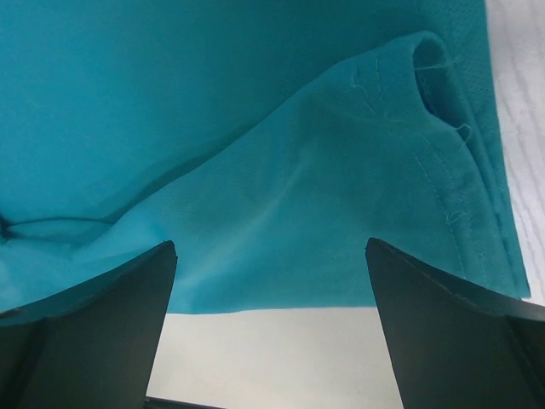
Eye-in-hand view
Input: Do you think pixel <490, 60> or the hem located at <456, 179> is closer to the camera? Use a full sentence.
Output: Looking at pixel <490, 60> and the hem located at <456, 179>, what sits nearer the lens is pixel <490, 60>.
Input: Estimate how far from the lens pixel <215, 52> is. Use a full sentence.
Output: By my estimate, pixel <215, 52> is 148 mm from the camera.
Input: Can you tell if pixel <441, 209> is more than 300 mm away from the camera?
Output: No
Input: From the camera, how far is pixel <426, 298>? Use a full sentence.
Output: Pixel <426, 298> appears at a camera distance of 92 mm.
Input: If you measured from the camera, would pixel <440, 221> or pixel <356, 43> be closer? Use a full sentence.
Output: Between pixel <440, 221> and pixel <356, 43>, the one closer to the camera is pixel <356, 43>.
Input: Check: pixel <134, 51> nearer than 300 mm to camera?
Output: Yes
